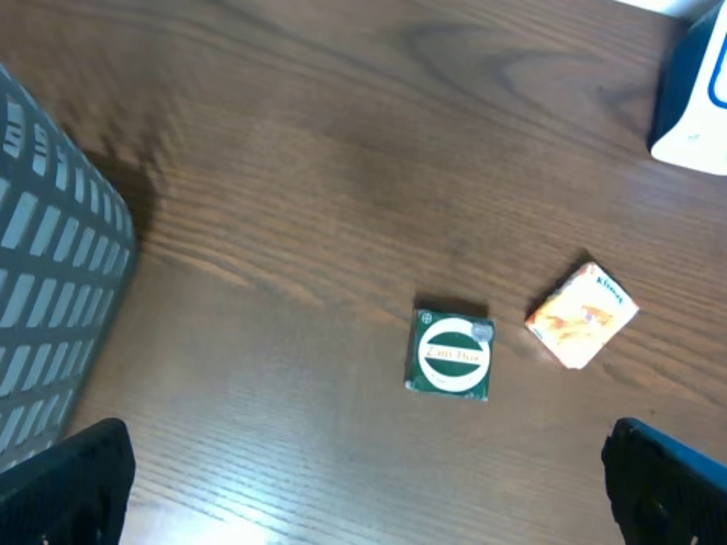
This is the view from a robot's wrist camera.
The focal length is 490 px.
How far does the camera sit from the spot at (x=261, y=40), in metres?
0.442

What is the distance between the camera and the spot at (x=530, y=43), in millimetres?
458

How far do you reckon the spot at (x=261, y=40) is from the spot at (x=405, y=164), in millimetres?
173

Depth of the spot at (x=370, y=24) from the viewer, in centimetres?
45.1

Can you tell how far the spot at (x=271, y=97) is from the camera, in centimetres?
43.4

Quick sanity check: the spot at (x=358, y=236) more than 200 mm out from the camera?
yes

